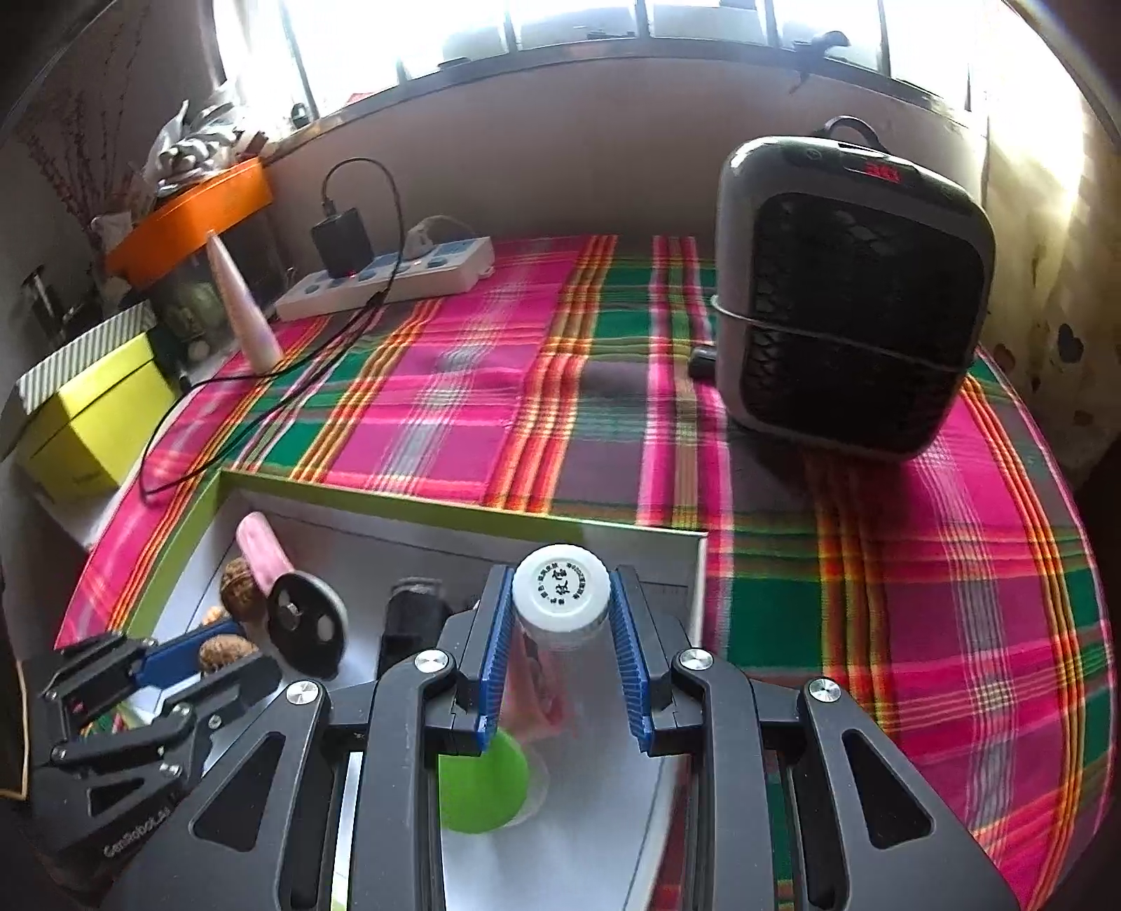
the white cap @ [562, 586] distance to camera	11.0 centimeters
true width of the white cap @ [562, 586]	2.5 centimeters
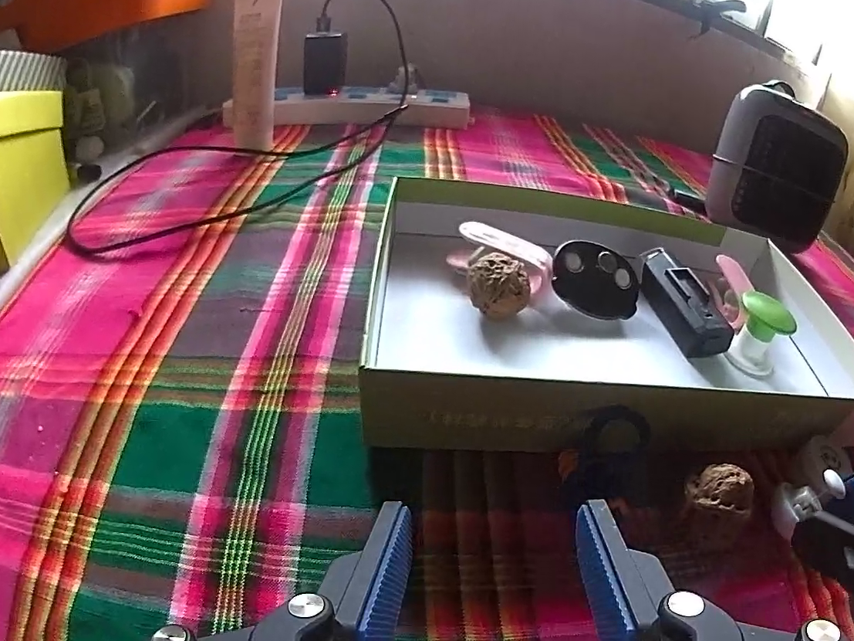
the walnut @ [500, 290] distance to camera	19.3 centimeters
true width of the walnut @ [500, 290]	2.7 centimeters
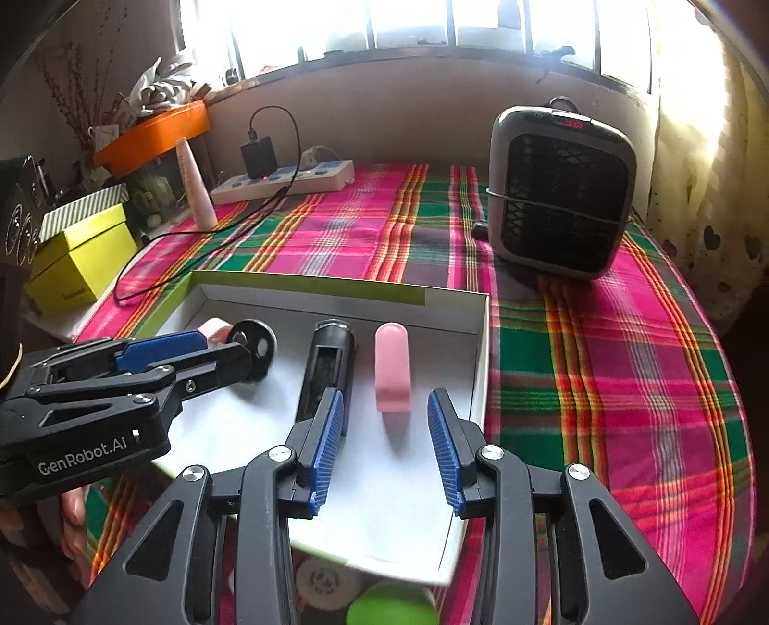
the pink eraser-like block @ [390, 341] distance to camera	15.8 centimeters
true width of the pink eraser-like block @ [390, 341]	1.8 centimeters
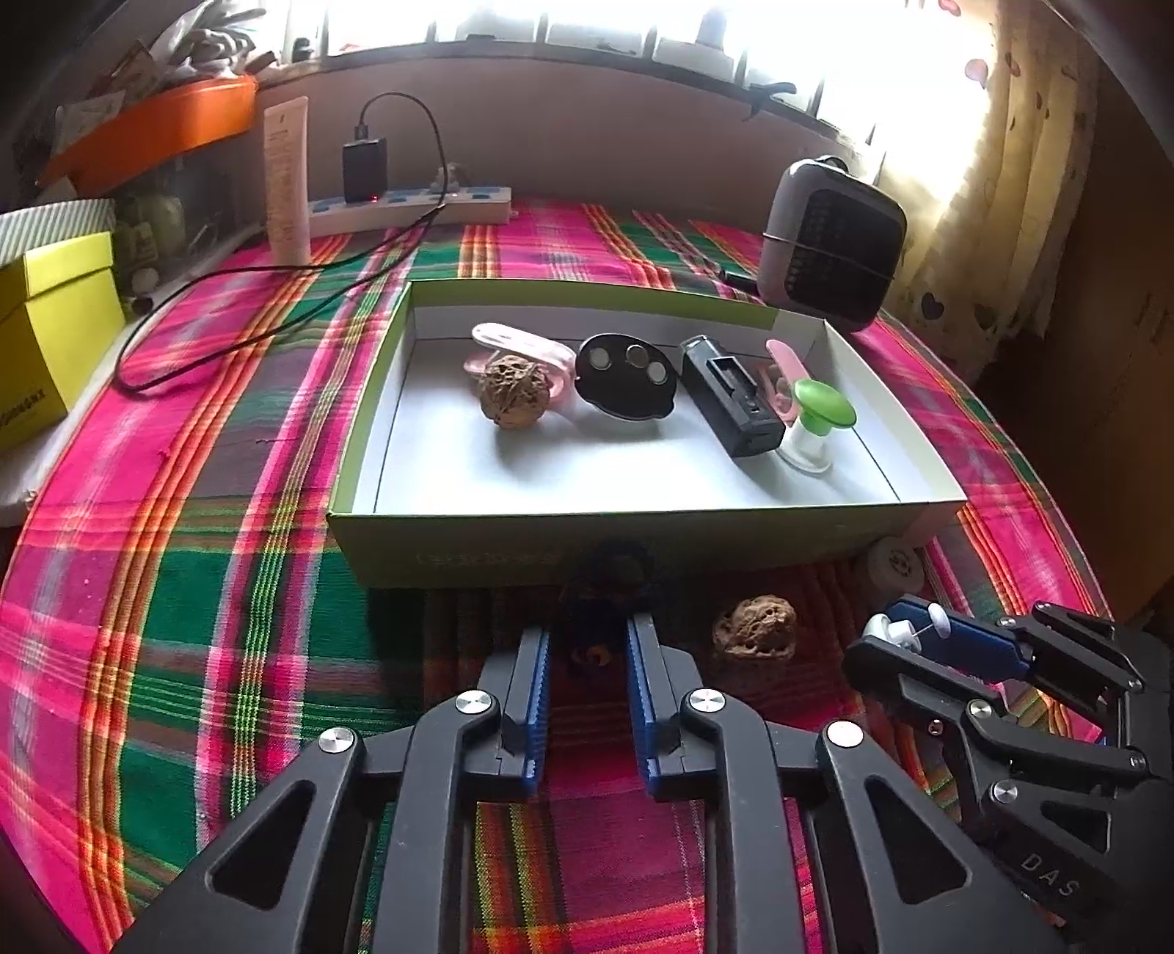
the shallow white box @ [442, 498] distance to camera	15.2 centimeters
